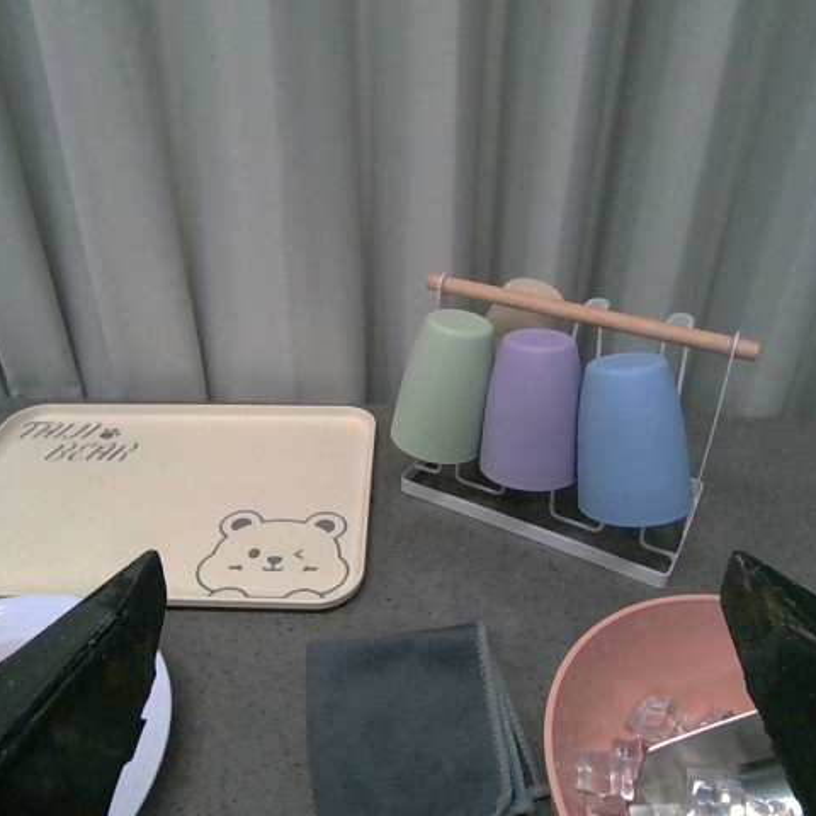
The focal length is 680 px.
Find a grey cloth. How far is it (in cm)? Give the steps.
Pixel: (413, 730)
Edges: (308, 741), (516, 716)
Size in the image = √((516 − 308)² + (741 − 716)²) = 209 px
Real size ≈ 12.1 cm
Depth = focal length × real size / size in the image = 680 × 12.1 / 209 = 39.4 cm
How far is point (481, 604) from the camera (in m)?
0.49
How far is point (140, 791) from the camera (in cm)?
33.9
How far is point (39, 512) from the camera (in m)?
0.58
